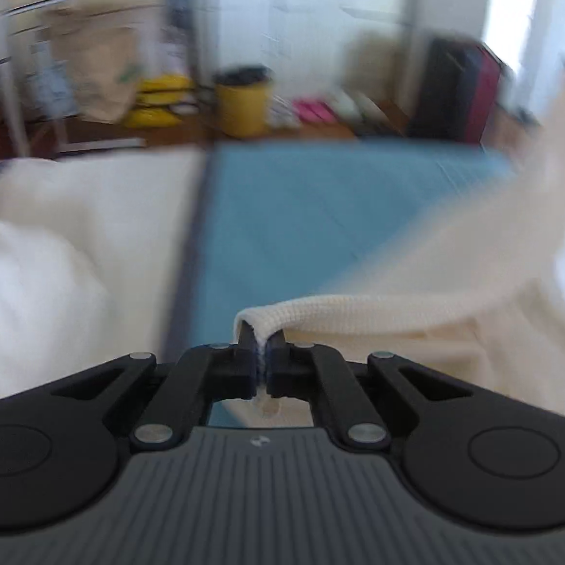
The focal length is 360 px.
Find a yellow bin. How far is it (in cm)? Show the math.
Pixel: (243, 106)
Endpoints: (218, 112), (267, 108)
Size in the image = √((267 − 218)² + (112 − 108)²) = 49 px
Real size ≈ 19.1 cm
Distance from the camera = focal length × real size / size in the image = 360 × 19.1 / 49 = 140.3 cm
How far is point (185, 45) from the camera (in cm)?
140.6
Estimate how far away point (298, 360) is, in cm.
9.7
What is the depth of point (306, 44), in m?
1.478
